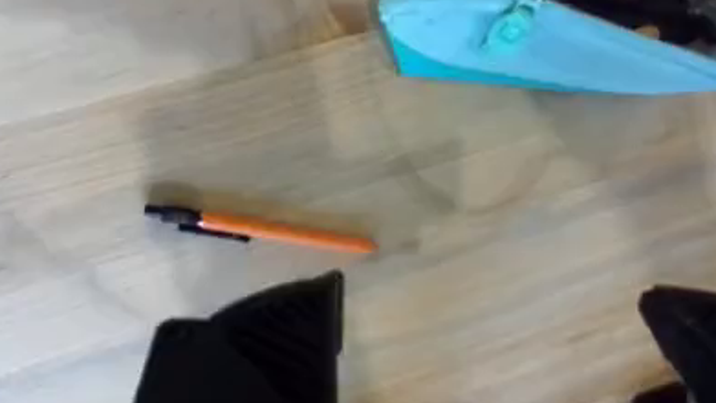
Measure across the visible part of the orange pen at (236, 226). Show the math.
Physical size ≈ 14.4 cm
Endpoints: (146, 214), (376, 247)
Size in pixels = sqrt((376 - 146)^2 + (247 - 214)^2) = 232 px
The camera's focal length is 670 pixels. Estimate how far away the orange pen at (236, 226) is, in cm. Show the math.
Distance = focal length * physical size / size in pixels = 670 * 14.4 / 232 = 41.6 cm
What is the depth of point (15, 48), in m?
0.358
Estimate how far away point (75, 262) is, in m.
0.392
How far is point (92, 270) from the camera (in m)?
0.396
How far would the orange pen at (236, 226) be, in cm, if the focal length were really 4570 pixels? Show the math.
Distance = focal length * physical size / size in pixels = 4570 * 14.4 / 232 = 283.7 cm
